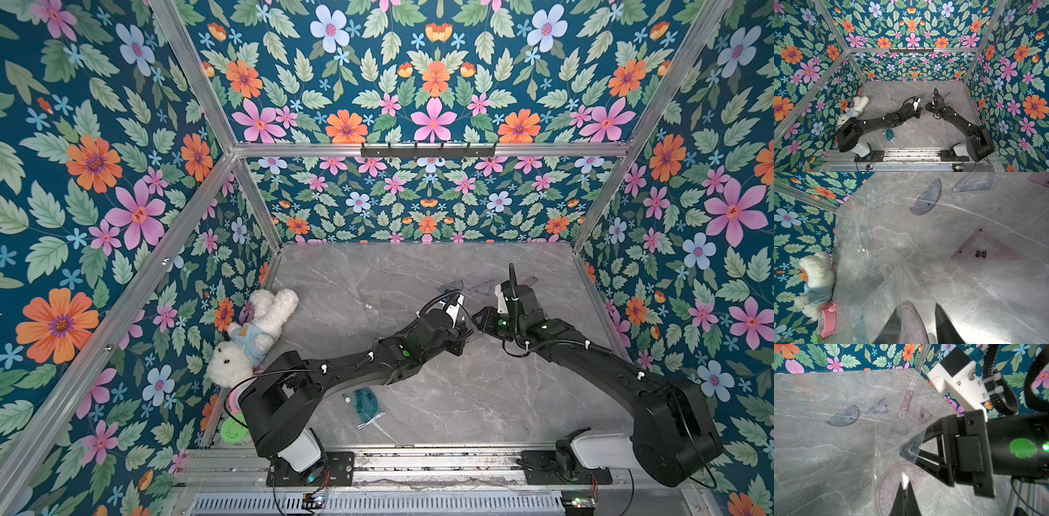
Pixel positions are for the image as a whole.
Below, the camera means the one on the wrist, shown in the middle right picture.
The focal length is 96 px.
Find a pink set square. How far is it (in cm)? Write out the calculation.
Location: (988, 250)
Edges: (987, 232), (988, 259)
Size in the image = sqrt((988 - 987)^2 + (259 - 232)^2) = 27 px
True size: about 4.5 cm
Distance from the camera = focal length * true size / size in the image = 96 * 4.5 / 27 = 16.0 cm
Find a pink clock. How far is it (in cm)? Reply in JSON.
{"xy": [827, 319], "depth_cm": 45.1}
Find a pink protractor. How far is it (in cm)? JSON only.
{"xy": [912, 320], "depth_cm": 23.3}
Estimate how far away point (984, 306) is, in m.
0.162
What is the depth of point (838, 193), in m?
0.533
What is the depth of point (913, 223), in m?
0.263
